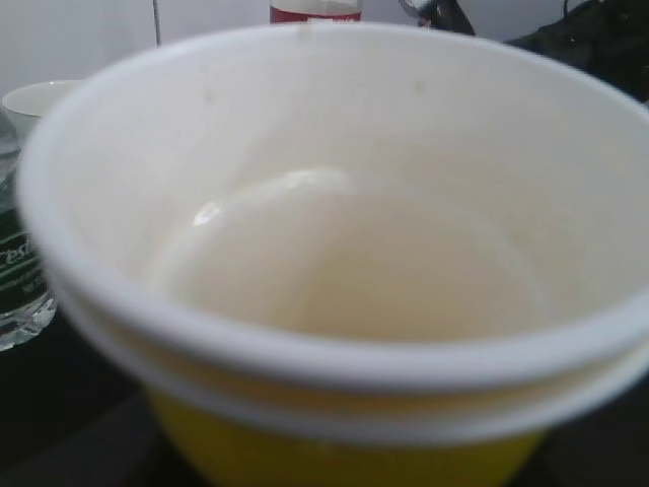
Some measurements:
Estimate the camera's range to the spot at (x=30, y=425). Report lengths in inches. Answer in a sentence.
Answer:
From the lens, the spot at (x=30, y=425) is about 8.7 in away.
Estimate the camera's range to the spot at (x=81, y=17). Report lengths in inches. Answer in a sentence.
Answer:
From the lens, the spot at (x=81, y=17) is about 16.8 in away.
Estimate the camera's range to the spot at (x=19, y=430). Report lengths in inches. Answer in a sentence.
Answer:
From the lens, the spot at (x=19, y=430) is about 8.6 in away.
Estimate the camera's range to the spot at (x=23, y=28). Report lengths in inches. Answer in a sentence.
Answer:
From the lens, the spot at (x=23, y=28) is about 15.4 in away.
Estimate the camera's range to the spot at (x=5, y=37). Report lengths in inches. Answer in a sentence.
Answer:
From the lens, the spot at (x=5, y=37) is about 15.1 in away.
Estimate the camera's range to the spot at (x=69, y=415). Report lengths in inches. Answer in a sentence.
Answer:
From the lens, the spot at (x=69, y=415) is about 8.9 in away.
